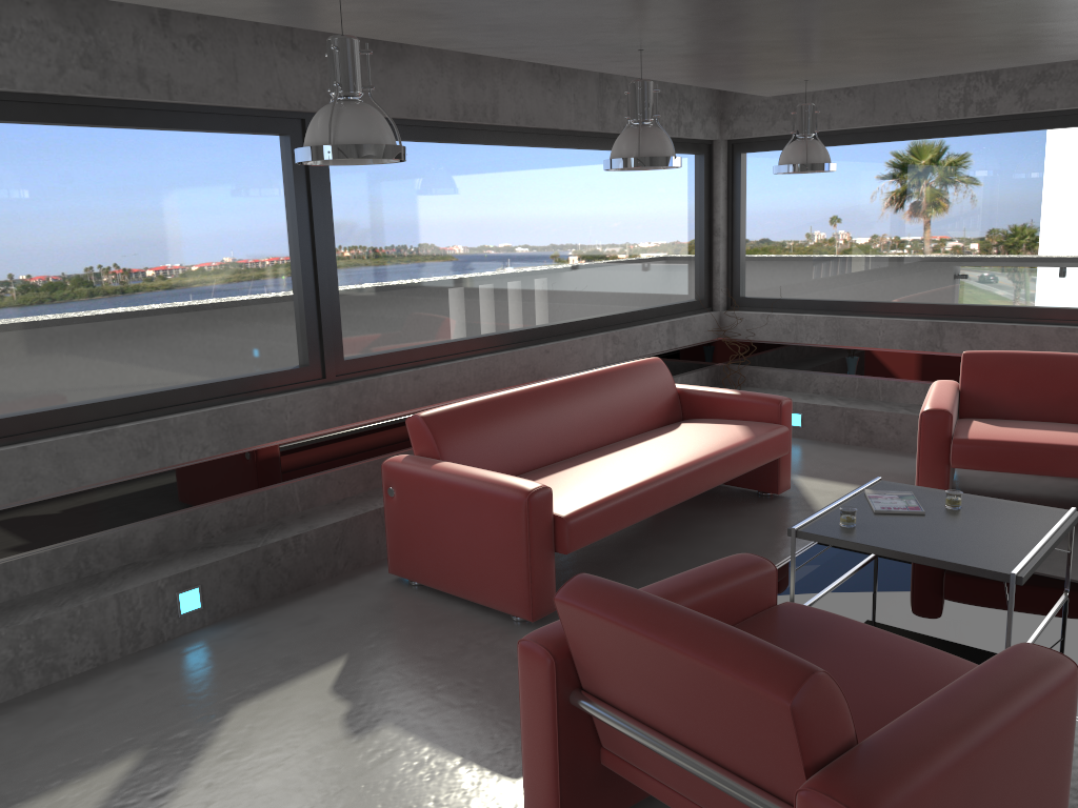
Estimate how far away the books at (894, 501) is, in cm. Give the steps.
Opposite edges: (869, 503), (921, 505)
Actual size: about 25.5 cm
Size in pixels = sqrt((921 - 869)^2 + (505 - 503)^2) = 52 px
Focal length: about 930 px
Depth = focal length * actual size / size in pixels = 930 * 25.5 / 52 = 456.1 cm
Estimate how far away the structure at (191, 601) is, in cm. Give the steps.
Opposite edges: (199, 587), (180, 614)
Actual size: about 15.5 cm
Size in pixels = sqrt((199 - 180)^2 + (614 - 587)^2) = 33 px
Depth = focal length * actual size / size in pixels = 930 * 15.5 / 33 = 436.8 cm
